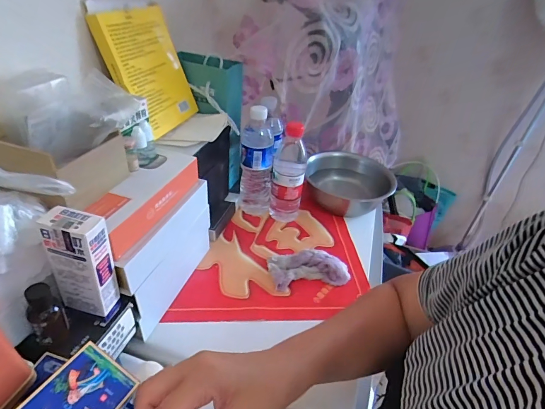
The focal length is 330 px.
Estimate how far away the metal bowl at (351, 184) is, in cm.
75.4
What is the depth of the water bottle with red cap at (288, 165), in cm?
65.6
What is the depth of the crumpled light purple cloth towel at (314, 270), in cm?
57.4
